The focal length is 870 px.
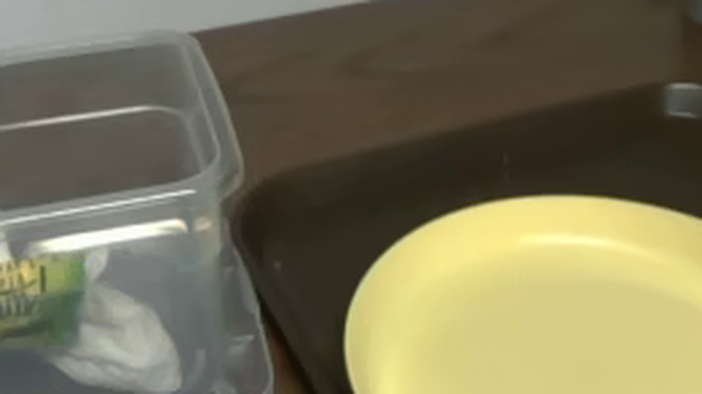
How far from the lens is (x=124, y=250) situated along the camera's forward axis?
301 mm

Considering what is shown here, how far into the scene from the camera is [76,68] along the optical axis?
0.354m

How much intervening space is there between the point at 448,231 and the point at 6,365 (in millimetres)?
186

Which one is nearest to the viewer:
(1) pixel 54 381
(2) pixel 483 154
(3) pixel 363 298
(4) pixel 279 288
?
(1) pixel 54 381

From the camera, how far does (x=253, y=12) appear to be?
62.5 centimetres

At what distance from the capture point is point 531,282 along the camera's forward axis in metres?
0.373

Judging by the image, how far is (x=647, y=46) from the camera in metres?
0.584

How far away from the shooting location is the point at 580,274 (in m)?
0.378

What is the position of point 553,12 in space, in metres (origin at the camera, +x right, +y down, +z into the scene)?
(0.143, -0.132, 0.636)

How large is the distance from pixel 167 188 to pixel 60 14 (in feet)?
1.180

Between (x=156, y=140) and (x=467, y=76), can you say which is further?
(x=467, y=76)

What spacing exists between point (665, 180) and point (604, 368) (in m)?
0.142

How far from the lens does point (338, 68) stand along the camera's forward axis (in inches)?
22.04

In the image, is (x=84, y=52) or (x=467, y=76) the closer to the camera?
(x=84, y=52)

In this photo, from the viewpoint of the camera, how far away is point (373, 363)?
323 millimetres

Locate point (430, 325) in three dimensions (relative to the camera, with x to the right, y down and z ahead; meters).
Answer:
(0.030, 0.051, 0.349)

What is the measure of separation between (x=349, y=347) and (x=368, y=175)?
139mm

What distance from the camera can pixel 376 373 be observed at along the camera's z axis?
31.9 centimetres

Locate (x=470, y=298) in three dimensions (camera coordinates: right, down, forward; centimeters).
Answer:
(4.8, 4.2, 36.3)

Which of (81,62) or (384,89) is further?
(384,89)

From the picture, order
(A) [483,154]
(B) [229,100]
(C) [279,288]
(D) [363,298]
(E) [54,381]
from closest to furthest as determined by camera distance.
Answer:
(E) [54,381] < (D) [363,298] < (C) [279,288] < (A) [483,154] < (B) [229,100]

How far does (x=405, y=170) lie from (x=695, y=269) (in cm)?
14.1

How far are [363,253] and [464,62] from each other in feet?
0.707
